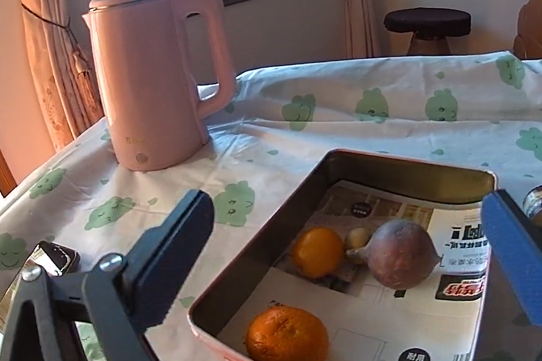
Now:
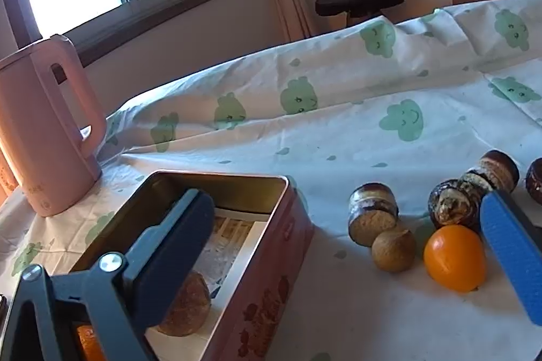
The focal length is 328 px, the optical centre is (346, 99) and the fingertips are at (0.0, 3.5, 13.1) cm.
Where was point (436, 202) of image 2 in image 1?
out of view
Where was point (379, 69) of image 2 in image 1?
[512, 97]
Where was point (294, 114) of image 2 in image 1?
[438, 121]
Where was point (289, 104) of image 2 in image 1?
[433, 111]
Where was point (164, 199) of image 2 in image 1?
[332, 175]
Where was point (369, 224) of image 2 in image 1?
out of view
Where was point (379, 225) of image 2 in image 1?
out of view
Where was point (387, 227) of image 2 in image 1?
out of view
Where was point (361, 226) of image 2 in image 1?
out of view
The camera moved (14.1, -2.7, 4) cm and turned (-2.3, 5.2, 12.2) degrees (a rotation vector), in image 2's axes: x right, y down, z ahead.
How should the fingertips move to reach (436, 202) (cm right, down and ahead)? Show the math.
Same point in image 1: out of view, so can't triangulate
Depth ≈ 19.4 cm
Right of the camera ≈ 5.7 cm
Down from the camera ≈ 6.5 cm
From the fingertips = (right, down, depth) - fingertips = (5.7, 6.5, 19.4) - (0.0, 3.5, 13.1) = (5.7, 3.0, 6.3) cm
If I closed now, would that point be between the fingertips? no
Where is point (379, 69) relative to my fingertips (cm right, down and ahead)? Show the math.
Same point in image 1: (512, 97)
Lens distortion: too large to triangulate
Depth ≈ 38.5 cm
Right of the camera = (x - centre x) × depth / focal length = (379 - 346) × 38.5 / 328 = 3.9 cm
Down from the camera = (y - centre y) × depth / focal length = (69 - 99) × 38.5 / 328 = -3.5 cm
From the fingertips = (right, down, depth) - fingertips = (3.9, -3.5, 38.5) - (0.0, 3.5, 13.1) = (3.9, -7.0, 25.4) cm
If I closed now, would that point be between the fingertips? no
